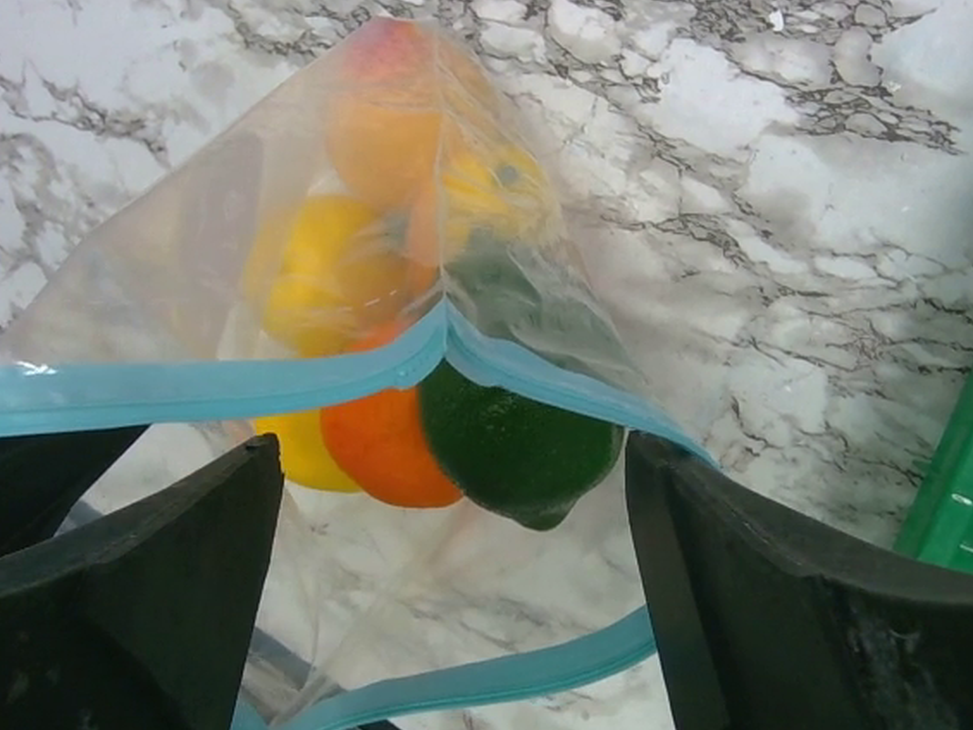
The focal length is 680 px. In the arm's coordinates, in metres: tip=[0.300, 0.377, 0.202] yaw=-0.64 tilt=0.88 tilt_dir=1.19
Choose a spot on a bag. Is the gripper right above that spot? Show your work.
Bag: at (410, 591)
Going straight down, the gripper lands at: (513, 425)
Gap right in the image ≈ -0.097 m
Gap up in the image ≈ -0.107 m
Image right, in the arm's axes = (cos(yaw), sin(yaw)) = (cos(-0.64), sin(-0.64)) = (0.802, -0.597)
Image up, in the arm's axes = (-sin(yaw), cos(yaw)) = (0.597, 0.802)
Move = gap right × image right + gap up × image up = -0.097 × (0.802, -0.597) + (-0.107) × (0.597, 0.802) = (-0.142, -0.028) m
Goal = tip + move = (0.300, 0.377) + (-0.142, -0.028) = (0.158, 0.349) m
Length of the move = √((-0.142)² + (-0.028)²) = 0.145 m
Lined up (within 0.02 m)? 0.145 ≥ 0.02, so no
